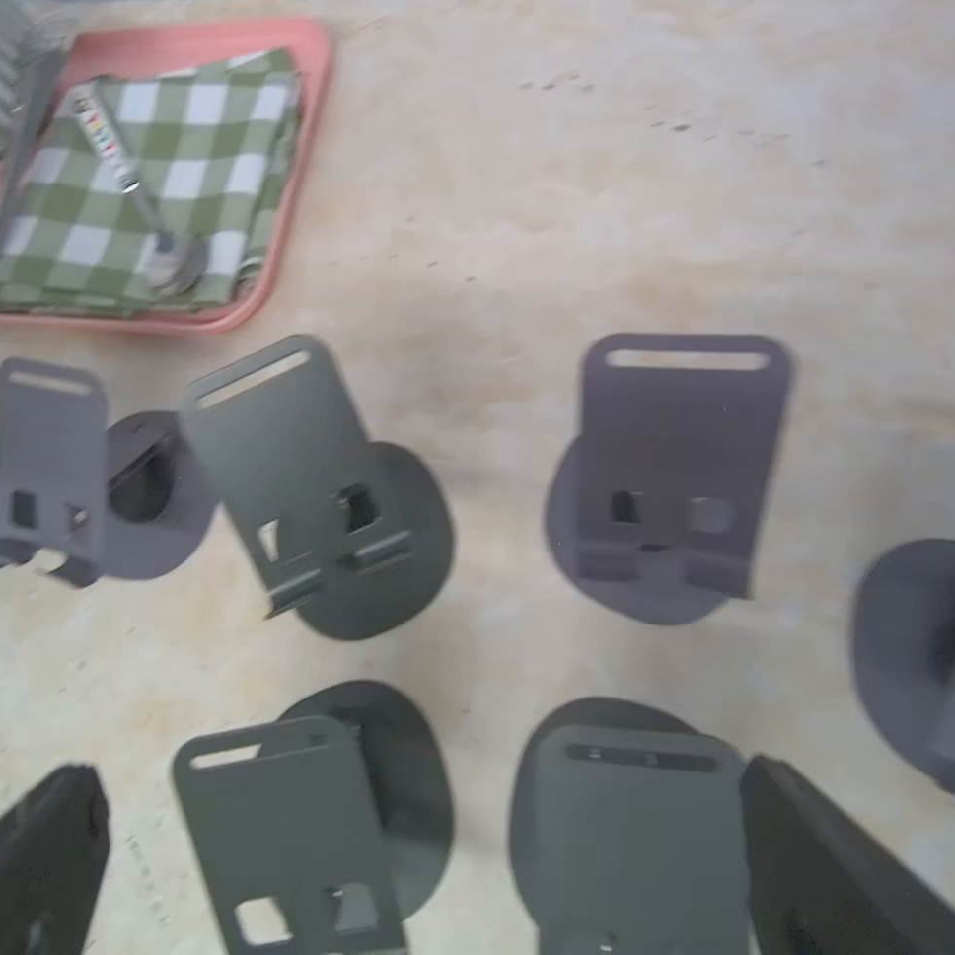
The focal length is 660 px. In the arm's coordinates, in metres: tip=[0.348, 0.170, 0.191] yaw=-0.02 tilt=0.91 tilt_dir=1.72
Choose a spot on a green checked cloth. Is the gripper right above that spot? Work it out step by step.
Green checked cloth: pixel (204, 122)
Going straight down, the gripper lands at: (528, 749)
Error right in the picture ≈ -0.175 m
Error up in the picture ≈ 0.318 m
Picture right, in the arm's axes = (cos(yaw), sin(yaw)) = (cos(-0.02), sin(-0.02)) = (1.000, -0.020)
Picture up, in the arm's axes = (-sin(yaw), cos(yaw)) = (0.020, 1.000)
Move = error right * picture right + error up * picture up = -0.175 * (1.000, -0.020) + 0.318 * (0.020, 1.000) = (-0.169, 0.322) m
Target = tip + move = (0.348, 0.170) + (-0.169, 0.322) = (0.179, 0.492) m
Distance to move = sqrt((-0.169)^2 + 0.322^2) = 0.364 m
Lined up (within 0.02 m)? 0.364 >= 0.02, so no
